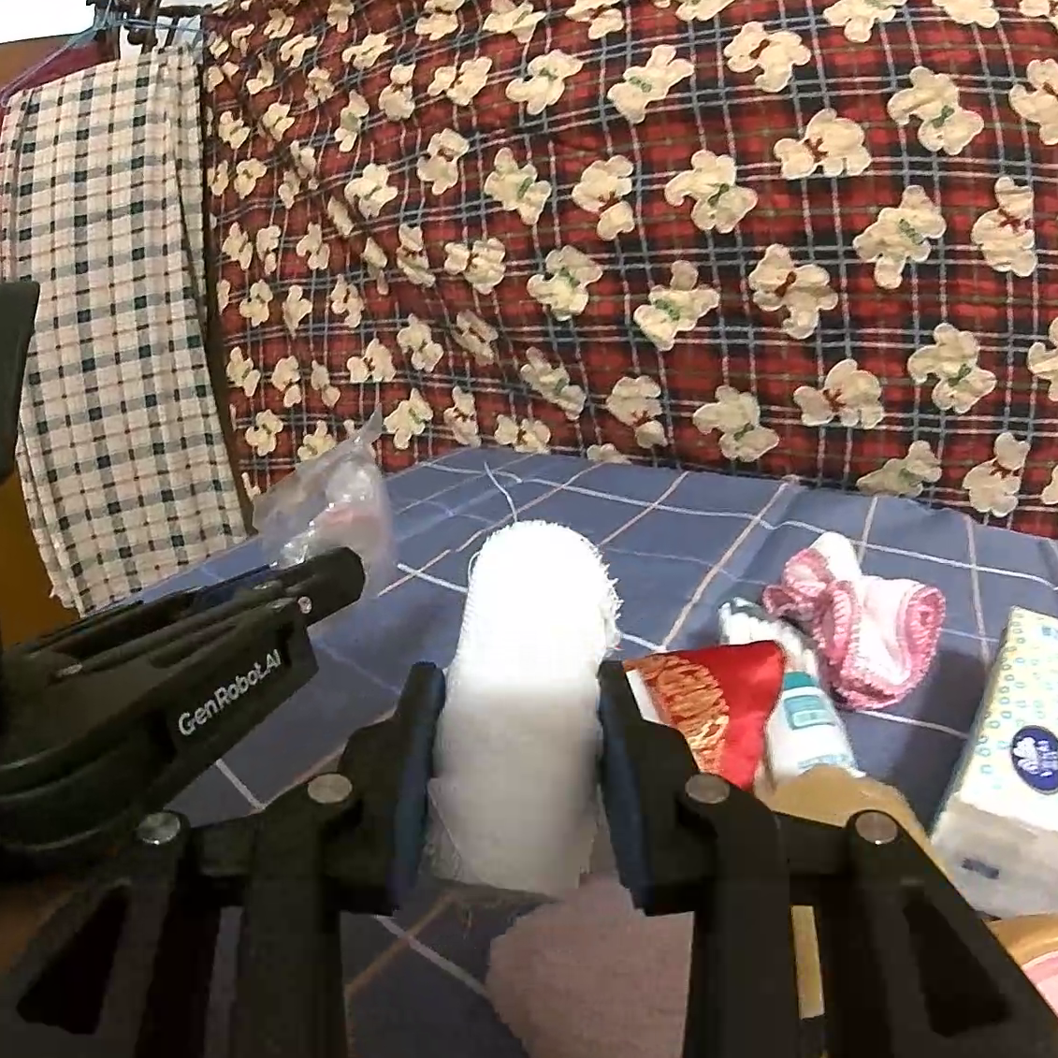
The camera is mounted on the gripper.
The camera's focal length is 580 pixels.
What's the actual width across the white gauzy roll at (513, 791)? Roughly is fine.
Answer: Approximately 0.03 m.
